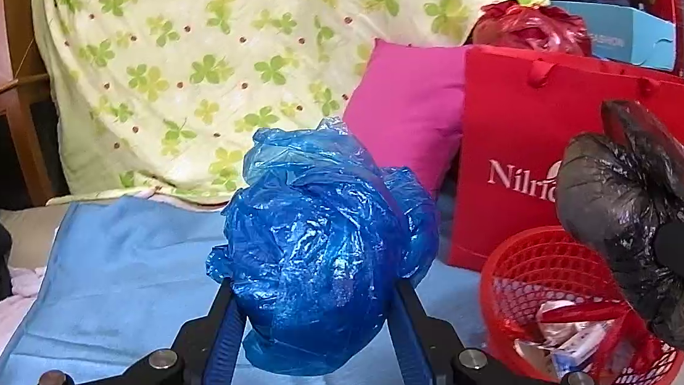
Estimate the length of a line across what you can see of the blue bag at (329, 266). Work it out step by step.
Actual size ≈ 5.8 cm
Endpoints: (231, 198), (387, 306)
Size in pixels = sqrt((387 - 231)^2 + (306 - 198)^2) = 190 px
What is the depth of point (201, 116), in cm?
105.7
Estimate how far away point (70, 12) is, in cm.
90.9
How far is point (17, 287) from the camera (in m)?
0.616
